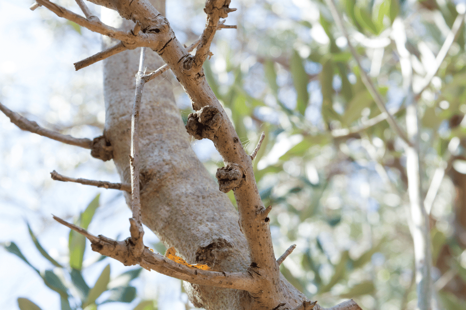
Looking through the camera, the branch knot located at (204, 122) is about 0.304m away.
Relative to the slender pale branch located at (165, 263), the orange lichen patch located at (181, 261) is further back by 0.055m.
From where the picture was taken, the surface at (217, 135) is about 0.311m away.
The distance from the slender pale branch located at (165, 263) to the orange lichen patch located at (181, 261) is 0.056m.
Going straight from the surface at (217, 135) to the branch knot located at (204, 122) covers 0.014m.
